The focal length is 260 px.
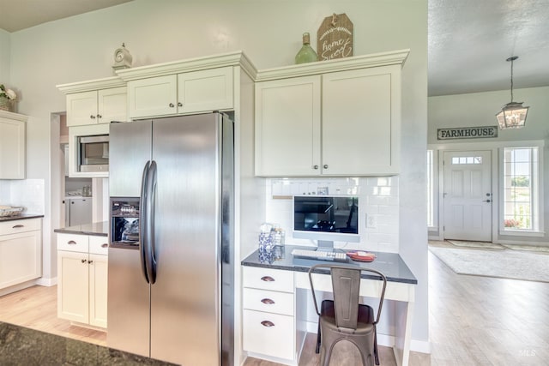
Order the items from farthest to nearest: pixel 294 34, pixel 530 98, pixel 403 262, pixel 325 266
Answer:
pixel 530 98 > pixel 294 34 > pixel 403 262 > pixel 325 266

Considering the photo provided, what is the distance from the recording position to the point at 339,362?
2.03 meters

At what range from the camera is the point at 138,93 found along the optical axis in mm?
2178

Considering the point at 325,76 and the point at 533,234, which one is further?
the point at 533,234

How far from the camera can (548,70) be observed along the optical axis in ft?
15.4

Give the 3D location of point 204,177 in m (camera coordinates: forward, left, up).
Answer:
(1.76, 0.48, 0.04)

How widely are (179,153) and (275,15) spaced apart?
1.68 m

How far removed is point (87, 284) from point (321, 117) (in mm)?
2514

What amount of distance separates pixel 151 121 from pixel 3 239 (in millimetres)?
2789

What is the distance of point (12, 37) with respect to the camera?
3627mm

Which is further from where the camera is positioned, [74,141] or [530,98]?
[530,98]

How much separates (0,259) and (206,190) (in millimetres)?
3114

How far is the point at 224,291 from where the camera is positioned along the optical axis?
1.83m

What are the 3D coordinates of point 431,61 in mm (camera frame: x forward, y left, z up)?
(4316, -2632, 2037)

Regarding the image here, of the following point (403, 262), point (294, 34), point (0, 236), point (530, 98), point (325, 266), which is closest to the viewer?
point (325, 266)

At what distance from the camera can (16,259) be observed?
10.4 ft

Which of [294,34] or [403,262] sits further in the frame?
[294,34]

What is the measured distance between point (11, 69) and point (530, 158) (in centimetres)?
971

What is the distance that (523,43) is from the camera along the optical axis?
3.75 metres

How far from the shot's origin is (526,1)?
2.84 meters

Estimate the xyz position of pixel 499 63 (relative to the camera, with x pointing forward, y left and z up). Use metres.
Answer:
(4.41, -3.84, 2.04)

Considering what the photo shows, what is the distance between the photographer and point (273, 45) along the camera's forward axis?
8.13ft

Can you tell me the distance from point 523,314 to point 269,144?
3276 mm
